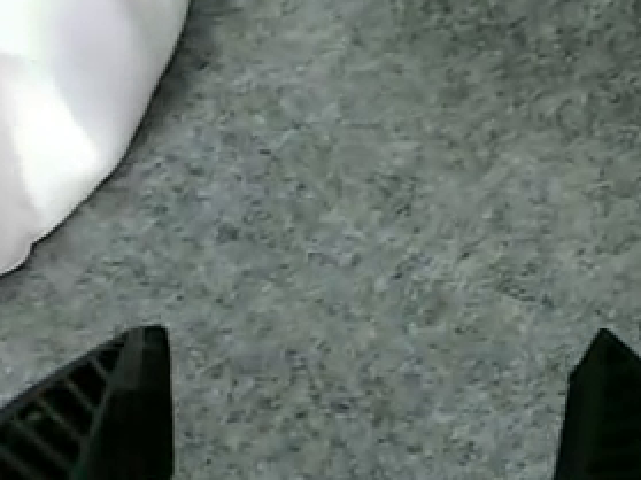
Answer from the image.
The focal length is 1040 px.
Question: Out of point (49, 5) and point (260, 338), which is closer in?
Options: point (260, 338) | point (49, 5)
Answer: point (49, 5)

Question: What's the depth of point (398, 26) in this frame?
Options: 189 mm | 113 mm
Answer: 189 mm

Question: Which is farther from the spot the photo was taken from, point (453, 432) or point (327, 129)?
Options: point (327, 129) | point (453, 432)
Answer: point (453, 432)

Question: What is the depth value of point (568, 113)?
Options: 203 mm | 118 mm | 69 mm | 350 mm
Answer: 203 mm

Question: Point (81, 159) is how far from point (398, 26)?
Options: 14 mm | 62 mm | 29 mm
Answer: 62 mm

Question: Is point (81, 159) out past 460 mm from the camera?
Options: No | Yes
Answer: No

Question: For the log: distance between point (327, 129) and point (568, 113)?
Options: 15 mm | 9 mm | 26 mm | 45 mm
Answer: 45 mm

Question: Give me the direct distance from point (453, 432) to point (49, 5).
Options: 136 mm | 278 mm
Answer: 136 mm

